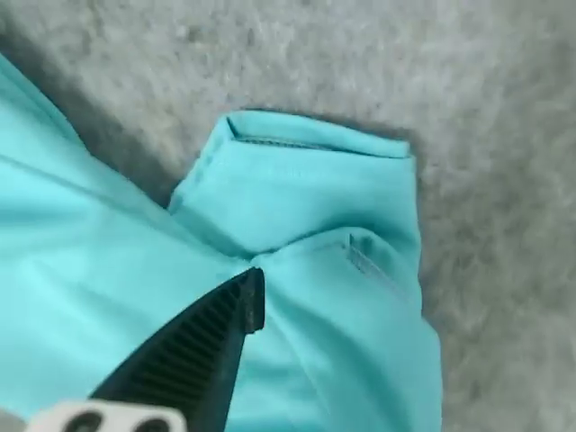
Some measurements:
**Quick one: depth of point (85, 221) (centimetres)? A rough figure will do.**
Estimated at 14 centimetres.

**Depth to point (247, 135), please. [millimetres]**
About 148 millimetres from the camera.

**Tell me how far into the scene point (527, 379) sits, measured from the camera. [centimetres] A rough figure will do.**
20 centimetres from the camera.

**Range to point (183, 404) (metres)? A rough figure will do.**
Looks like 0.08 metres.

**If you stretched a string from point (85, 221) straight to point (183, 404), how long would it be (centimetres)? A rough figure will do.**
approx 9 centimetres

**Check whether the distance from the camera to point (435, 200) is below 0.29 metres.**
Yes.

